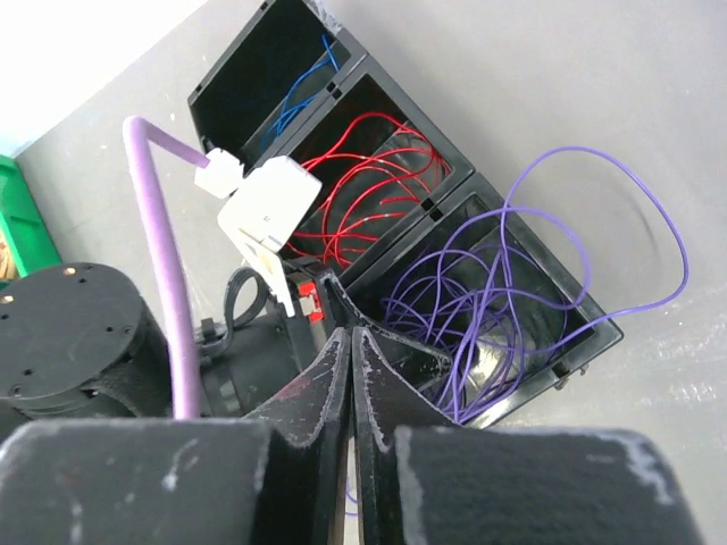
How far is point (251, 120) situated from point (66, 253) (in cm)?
36.9

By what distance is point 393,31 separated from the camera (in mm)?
396

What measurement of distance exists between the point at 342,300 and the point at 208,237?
0.284 m

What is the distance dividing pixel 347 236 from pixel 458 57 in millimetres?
174

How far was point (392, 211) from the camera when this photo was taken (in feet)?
1.220

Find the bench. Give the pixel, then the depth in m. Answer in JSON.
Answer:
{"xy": [545, 91], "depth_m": 0.327}

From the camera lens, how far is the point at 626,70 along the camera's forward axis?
30.3 centimetres

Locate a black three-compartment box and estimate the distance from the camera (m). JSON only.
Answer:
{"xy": [233, 91], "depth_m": 0.393}

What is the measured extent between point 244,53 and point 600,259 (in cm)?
32.1

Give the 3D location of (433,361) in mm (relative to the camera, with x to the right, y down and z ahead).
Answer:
(46, 56, 290)

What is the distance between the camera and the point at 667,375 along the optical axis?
272mm

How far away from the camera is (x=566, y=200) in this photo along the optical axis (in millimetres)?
311

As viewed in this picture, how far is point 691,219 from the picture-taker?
10.84 inches

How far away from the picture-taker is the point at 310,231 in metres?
0.408

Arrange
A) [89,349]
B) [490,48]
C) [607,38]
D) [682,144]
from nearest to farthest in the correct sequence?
[89,349] → [682,144] → [607,38] → [490,48]

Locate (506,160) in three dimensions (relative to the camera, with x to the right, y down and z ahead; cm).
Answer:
(10.8, -8.7, 33.5)

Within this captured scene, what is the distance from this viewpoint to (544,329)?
0.304m

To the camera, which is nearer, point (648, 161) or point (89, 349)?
point (89, 349)

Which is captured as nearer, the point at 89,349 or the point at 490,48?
the point at 89,349
